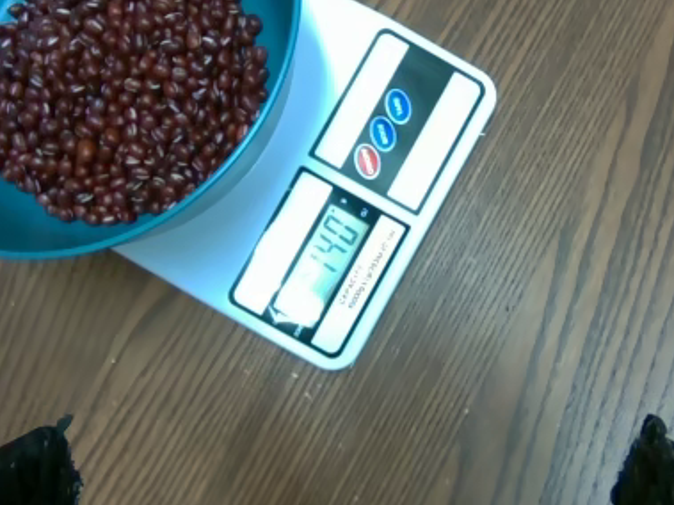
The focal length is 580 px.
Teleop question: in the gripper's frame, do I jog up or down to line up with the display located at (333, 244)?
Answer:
Down
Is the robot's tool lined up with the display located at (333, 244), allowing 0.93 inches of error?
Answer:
No
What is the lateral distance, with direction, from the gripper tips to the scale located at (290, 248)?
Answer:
1.2 inches left
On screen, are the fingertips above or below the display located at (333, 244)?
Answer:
Below
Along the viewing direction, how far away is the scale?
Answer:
Roughly 10.0 inches
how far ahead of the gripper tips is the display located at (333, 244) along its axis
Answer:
Roughly 6.3 inches
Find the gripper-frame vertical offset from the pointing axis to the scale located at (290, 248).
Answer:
1.4 inches down
